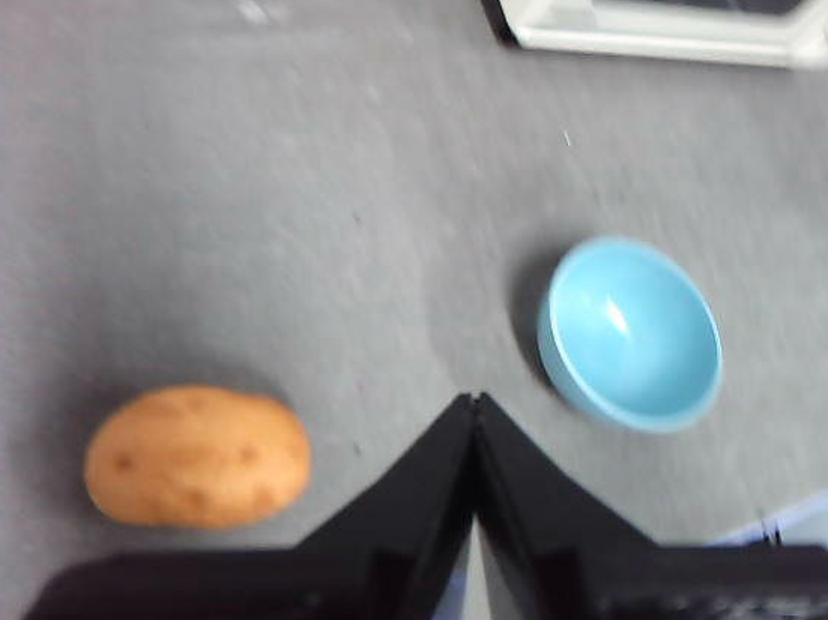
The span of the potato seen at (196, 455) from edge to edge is 6.1 cm.
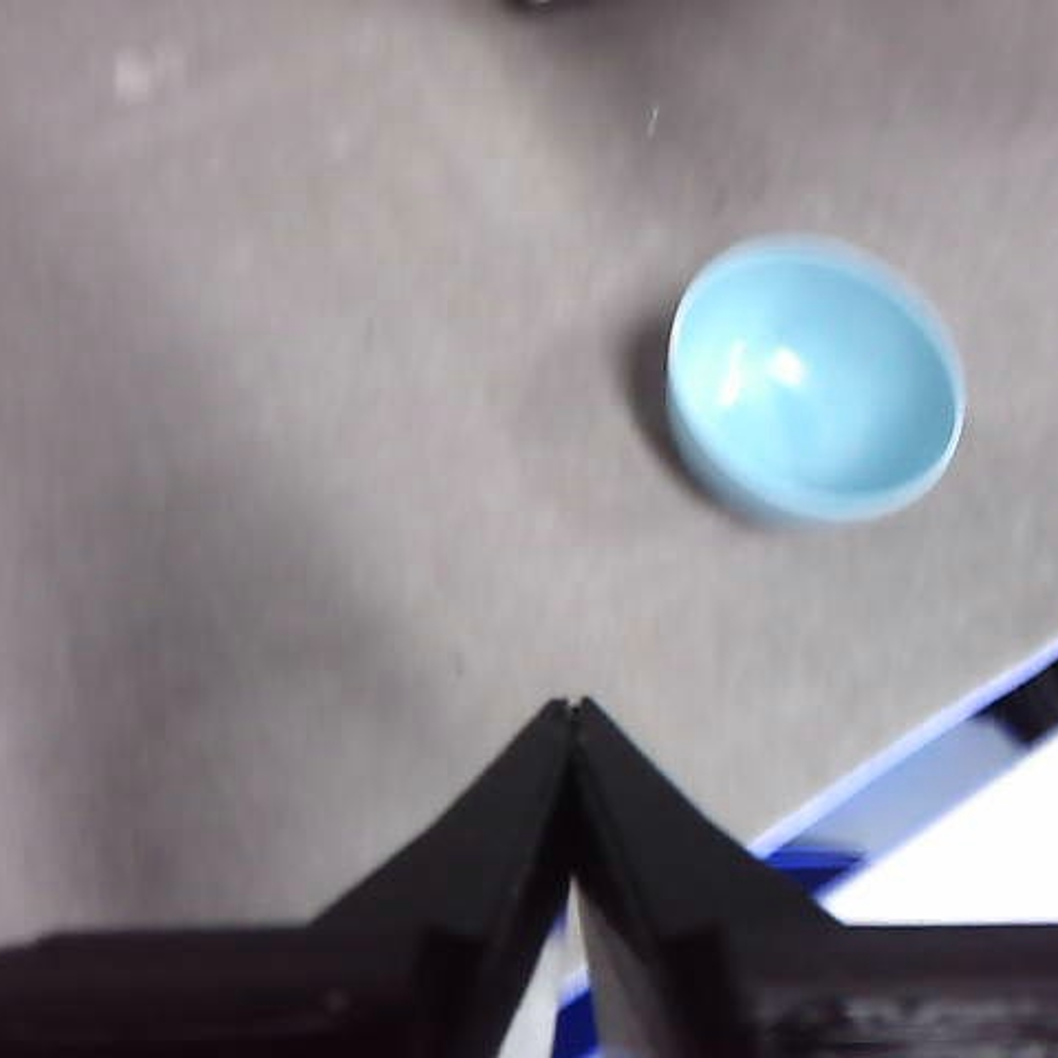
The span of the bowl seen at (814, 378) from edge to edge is 12.1 cm.
